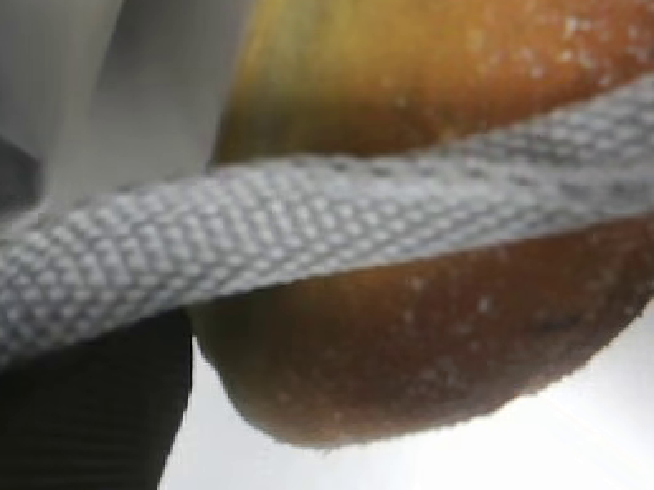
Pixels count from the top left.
The distance from the gripper fingertips to the golden-brown bread at (501, 12) is what? (Unit: inches) Tell me briefly. Right now, the golden-brown bread at (501, 12) is 2.2 in from the gripper tips.
